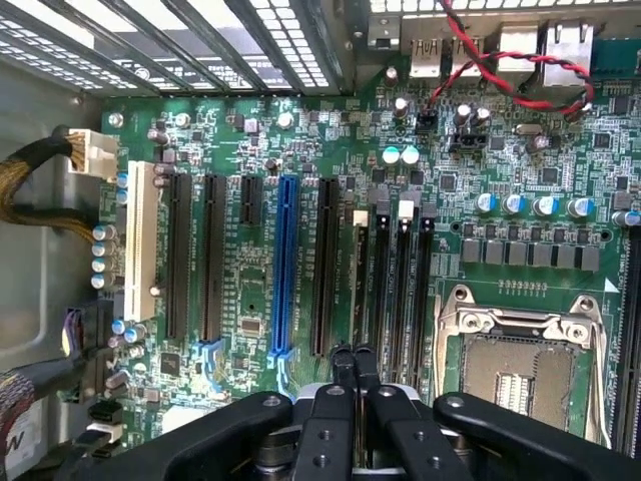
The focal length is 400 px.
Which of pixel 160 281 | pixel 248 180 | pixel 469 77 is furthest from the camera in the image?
pixel 160 281

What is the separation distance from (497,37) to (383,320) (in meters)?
0.135

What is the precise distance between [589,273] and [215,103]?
0.204m

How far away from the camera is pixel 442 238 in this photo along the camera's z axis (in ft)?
0.632

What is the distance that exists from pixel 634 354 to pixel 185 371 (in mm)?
224

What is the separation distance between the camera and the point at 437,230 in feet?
0.633

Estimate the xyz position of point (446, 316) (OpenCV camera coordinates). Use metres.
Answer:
(0.062, 0.035, 0.192)

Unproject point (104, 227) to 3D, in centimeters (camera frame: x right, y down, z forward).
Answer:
(-12.1, -1.0, 22.0)

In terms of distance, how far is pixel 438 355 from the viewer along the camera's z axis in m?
0.193

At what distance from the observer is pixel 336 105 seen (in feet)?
0.656

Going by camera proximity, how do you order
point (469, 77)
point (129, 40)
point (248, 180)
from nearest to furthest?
1. point (129, 40)
2. point (469, 77)
3. point (248, 180)

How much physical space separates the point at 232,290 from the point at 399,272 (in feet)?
0.294

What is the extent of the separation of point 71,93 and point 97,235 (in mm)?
78

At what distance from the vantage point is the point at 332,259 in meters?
0.197

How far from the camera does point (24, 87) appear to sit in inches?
7.35

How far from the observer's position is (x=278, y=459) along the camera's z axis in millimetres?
96

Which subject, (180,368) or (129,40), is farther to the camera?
(180,368)

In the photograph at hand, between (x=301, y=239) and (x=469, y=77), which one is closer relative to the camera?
(x=469, y=77)

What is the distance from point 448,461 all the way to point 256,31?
138 millimetres

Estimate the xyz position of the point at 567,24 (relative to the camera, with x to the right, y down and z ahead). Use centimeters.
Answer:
(9.6, -8.5, 15.1)

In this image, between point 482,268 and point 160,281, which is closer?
point 482,268

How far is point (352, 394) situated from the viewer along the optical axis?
0.356 feet

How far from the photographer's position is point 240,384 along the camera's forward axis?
216mm
